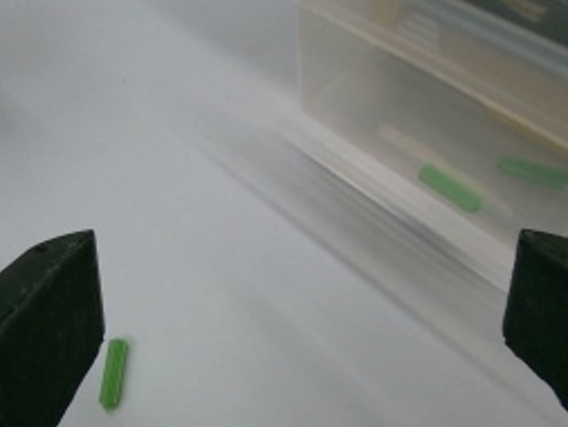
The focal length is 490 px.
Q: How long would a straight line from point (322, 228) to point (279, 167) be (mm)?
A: about 38 mm
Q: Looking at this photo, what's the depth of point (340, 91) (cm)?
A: about 19.6 cm
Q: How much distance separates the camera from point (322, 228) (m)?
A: about 0.209 m
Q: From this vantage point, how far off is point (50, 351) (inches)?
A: about 2.9 in
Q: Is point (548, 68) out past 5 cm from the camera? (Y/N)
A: Y
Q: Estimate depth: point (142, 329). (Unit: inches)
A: about 7.5 in
